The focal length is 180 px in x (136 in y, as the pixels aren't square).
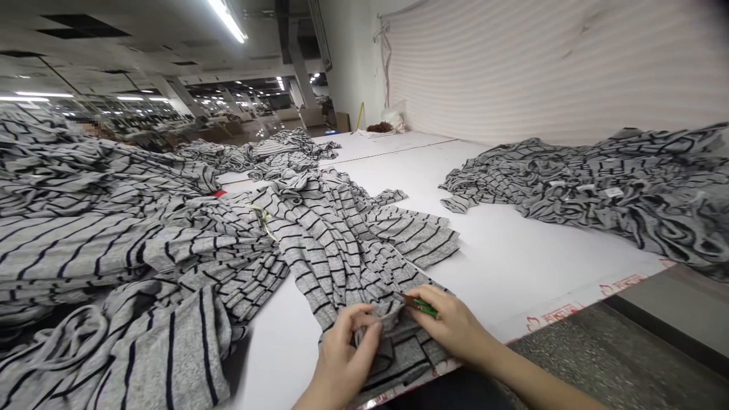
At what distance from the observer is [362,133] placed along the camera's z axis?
187.0 cm

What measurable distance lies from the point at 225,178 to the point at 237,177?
9.7cm

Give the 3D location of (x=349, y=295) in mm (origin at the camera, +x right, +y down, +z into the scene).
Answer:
(-26, 220, 327)

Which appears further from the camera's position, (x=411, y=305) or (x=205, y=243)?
(x=205, y=243)

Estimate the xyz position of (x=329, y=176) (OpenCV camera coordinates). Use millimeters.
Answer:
(-107, -117, 552)

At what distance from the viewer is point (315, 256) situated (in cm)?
37.7

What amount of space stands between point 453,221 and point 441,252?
0.597 feet

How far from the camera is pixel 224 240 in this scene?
387 mm

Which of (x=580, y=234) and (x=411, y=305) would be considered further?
(x=580, y=234)

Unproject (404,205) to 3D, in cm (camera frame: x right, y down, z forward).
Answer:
(15.6, 0.1, 66.8)

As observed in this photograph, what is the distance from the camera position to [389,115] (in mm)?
1847

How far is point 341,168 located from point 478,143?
99.9 cm

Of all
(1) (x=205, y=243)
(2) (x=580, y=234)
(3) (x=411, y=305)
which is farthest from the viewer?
(2) (x=580, y=234)

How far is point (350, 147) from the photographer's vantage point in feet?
4.920

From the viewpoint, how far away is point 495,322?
0.326 m

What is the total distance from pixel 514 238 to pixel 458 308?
396 millimetres

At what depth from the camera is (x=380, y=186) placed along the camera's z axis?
2.730 feet

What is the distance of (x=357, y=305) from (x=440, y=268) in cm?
27.0

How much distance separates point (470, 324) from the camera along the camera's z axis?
0.223 meters

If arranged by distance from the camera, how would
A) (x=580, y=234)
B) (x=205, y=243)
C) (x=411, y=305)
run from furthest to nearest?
(x=580, y=234) → (x=205, y=243) → (x=411, y=305)

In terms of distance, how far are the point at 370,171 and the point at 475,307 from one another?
0.878 metres

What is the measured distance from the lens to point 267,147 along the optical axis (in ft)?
4.173
